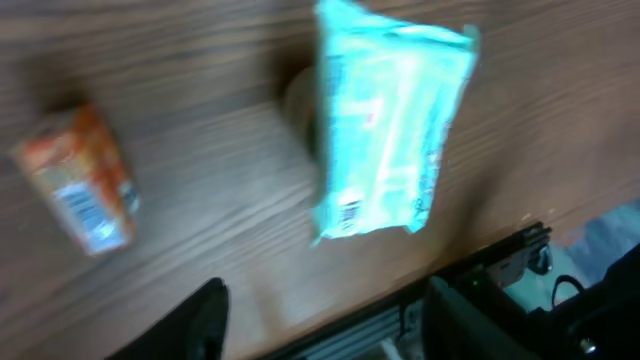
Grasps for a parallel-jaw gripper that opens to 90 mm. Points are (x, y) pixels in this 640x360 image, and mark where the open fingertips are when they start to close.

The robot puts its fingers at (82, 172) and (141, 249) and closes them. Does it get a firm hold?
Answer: No

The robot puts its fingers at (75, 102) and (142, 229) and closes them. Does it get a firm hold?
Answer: Yes

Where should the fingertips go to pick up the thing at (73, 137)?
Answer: [[26, 199], [150, 149]]

